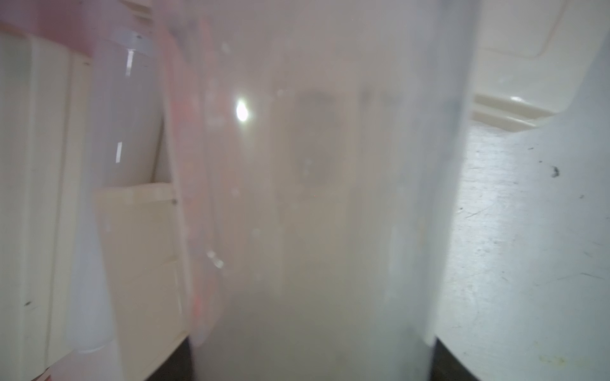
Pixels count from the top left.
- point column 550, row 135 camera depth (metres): 0.137
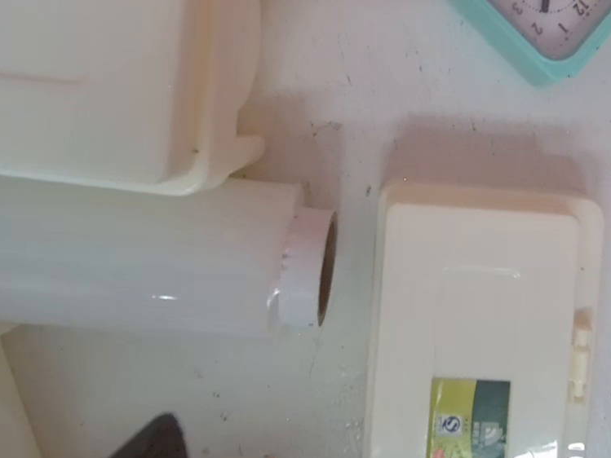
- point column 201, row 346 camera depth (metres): 0.259
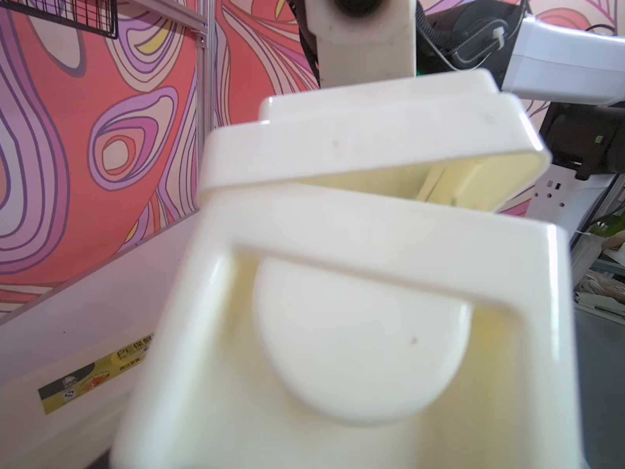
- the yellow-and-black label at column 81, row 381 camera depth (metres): 0.277
